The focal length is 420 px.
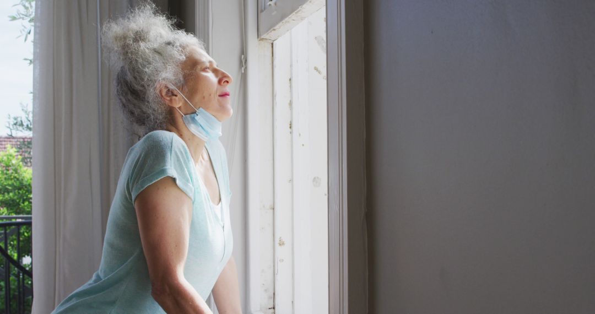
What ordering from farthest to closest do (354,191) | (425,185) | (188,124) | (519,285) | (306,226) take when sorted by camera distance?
1. (306,226)
2. (188,124)
3. (354,191)
4. (425,185)
5. (519,285)

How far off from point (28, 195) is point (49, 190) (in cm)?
81

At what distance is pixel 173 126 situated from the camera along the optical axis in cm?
107

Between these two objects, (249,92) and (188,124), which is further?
(249,92)

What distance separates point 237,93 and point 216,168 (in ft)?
1.27

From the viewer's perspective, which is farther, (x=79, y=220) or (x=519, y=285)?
(x=79, y=220)

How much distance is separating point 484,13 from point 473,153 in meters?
0.16

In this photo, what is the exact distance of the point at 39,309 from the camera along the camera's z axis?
179cm

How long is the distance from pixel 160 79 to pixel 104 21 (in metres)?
1.11

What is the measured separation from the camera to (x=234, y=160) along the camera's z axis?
4.86 feet

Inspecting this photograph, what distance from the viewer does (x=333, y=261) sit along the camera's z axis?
27.9 inches

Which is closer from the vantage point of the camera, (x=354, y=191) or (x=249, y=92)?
(x=354, y=191)

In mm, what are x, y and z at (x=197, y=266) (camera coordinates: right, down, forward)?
(-223, 243, 936)

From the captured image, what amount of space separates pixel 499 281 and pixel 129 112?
959 millimetres

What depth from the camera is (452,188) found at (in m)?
0.52

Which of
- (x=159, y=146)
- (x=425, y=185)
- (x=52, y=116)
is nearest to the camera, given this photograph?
(x=425, y=185)

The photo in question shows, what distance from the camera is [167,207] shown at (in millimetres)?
807

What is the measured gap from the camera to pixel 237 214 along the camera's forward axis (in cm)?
147

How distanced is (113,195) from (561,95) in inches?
75.1

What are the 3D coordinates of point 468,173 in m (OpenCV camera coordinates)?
(0.20, 0.02, 0.50)

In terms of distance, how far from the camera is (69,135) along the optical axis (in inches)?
73.0

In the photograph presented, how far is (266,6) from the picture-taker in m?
1.41

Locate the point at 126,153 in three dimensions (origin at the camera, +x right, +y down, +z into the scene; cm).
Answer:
(-80, -2, 196)
